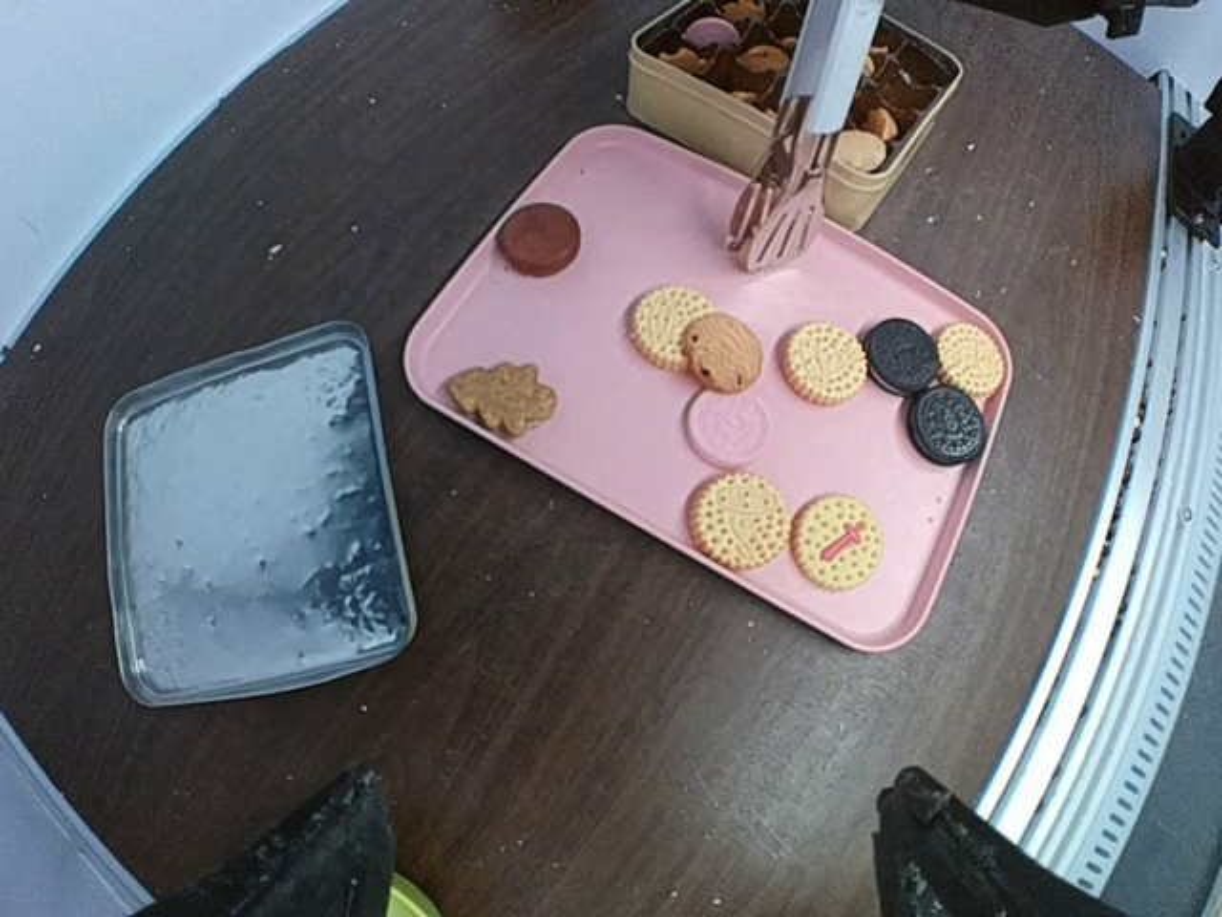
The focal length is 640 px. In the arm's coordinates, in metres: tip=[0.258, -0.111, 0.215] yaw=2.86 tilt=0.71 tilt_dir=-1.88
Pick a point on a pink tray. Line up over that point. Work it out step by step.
Pink tray: pixel (652, 201)
Where the gripper would land: (622, 713)
Error right in the image ≈ 0.017 m
Error up in the image ≈ 0.288 m
Image right, in the arm's axes = (cos(yaw), sin(yaw)) = (cos(2.86), sin(2.86)) = (-0.961, 0.278)
Image up, in the arm's axes = (-sin(yaw), cos(yaw)) = (-0.278, -0.961)
Move = error right · image right + error up · image up = 0.017 · (-0.961, 0.278) + 0.288 · (-0.278, -0.961) = (-0.096, -0.272) m
Target = tip + move = (0.258, -0.111) + (-0.096, -0.272) = (0.162, -0.383) m
Length of the move = √((-0.096)² + (-0.272)²) = 0.288 m
Lined up before moving (within 0.02 m)? 0.288 ≥ 0.02, so no
